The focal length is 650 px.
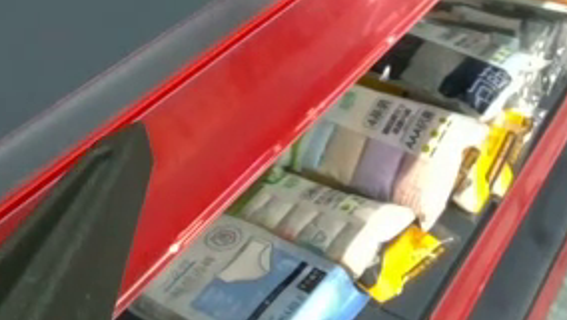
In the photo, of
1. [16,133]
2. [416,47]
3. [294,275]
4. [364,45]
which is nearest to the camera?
[16,133]

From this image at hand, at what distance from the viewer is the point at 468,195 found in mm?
706

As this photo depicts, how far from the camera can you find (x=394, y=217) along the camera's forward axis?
668mm

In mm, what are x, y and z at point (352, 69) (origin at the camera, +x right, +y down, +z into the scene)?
(26, -33, 241)

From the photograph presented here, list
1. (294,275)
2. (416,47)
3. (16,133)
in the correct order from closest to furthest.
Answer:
(16,133) < (294,275) < (416,47)

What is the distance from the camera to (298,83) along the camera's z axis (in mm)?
223

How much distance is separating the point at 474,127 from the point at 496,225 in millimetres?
112

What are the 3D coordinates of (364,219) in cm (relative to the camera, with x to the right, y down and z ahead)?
(8.3, 5.9, 66.0)

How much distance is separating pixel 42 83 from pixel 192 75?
0.133 feet

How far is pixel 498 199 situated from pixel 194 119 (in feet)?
1.941

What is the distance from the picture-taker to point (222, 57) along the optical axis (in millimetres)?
203

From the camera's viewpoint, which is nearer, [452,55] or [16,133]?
[16,133]

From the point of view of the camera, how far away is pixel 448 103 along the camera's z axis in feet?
2.348

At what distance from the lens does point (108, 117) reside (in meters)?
0.180

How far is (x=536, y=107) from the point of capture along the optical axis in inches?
29.62

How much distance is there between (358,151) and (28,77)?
0.550 metres

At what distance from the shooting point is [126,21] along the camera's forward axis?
211 mm

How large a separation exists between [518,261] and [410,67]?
543 millimetres

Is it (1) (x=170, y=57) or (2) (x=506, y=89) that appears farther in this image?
(2) (x=506, y=89)

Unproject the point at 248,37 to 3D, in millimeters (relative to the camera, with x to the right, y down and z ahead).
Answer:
(-10, -38, 210)

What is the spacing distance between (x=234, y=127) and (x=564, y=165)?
124.0 centimetres

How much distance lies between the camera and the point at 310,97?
226 mm
